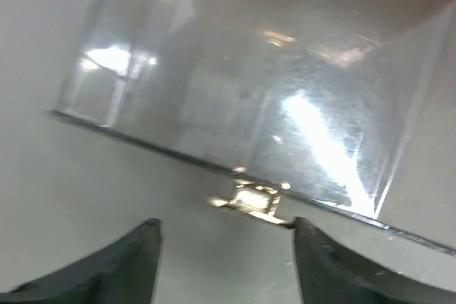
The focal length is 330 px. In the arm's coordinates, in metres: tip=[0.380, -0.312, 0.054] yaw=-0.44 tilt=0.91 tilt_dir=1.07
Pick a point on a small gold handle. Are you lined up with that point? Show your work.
Small gold handle: at (255, 198)
Going straight down, the gripper lands at: (221, 220)
Error right in the picture ~ 0.012 m
Error up in the picture ~ 0.012 m
Picture right, in the arm's axes = (cos(yaw), sin(yaw)) = (cos(-0.44), sin(-0.44)) = (0.905, -0.426)
Picture up, in the arm's axes = (-sin(yaw), cos(yaw)) = (0.426, 0.905)
Move = error right * picture right + error up * picture up = 0.012 * (0.905, -0.426) + 0.012 * (0.426, 0.905) = (0.016, 0.006) m
New position = tip + move = (0.380, -0.312) + (0.016, 0.006) = (0.396, -0.306) m
Length of the move = sqrt(0.016**2 + 0.006**2) = 0.017 m
Lined up (within 0.02 m)? 0.017 < 0.02, so yes
